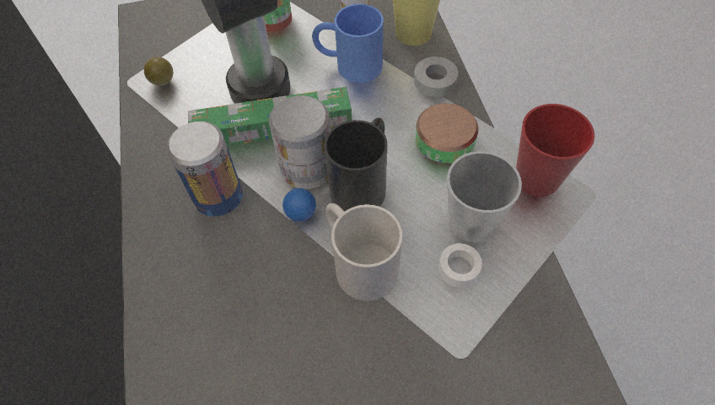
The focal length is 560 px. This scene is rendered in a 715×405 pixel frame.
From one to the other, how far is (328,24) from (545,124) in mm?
338

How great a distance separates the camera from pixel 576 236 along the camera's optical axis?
142.9 centimetres

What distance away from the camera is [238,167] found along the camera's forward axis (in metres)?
0.78

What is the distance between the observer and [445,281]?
678 millimetres

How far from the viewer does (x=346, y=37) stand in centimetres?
78.7

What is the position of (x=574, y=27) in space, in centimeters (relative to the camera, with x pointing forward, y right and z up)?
(183.8, 71.4, 57.5)

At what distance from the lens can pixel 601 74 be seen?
1724mm

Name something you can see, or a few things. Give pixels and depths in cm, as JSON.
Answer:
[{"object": "mug", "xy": [365, 245], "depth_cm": 70.3}, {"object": "cup", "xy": [554, 139], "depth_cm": 73.0}, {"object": "can", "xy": [206, 168], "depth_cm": 64.6}]

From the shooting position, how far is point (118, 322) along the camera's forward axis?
1.10 meters

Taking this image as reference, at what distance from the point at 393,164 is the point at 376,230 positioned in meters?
0.14

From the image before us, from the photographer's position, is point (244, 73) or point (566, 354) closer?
point (566, 354)

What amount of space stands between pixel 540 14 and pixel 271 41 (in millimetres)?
1278

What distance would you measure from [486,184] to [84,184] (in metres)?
0.79

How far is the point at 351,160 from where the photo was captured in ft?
2.46

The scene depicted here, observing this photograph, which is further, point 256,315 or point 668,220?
point 668,220

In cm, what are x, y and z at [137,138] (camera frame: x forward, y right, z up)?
(81.1, -32.0, 9.2)

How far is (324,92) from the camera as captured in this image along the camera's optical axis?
31.33 inches

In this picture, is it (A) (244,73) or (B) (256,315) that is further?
(A) (244,73)
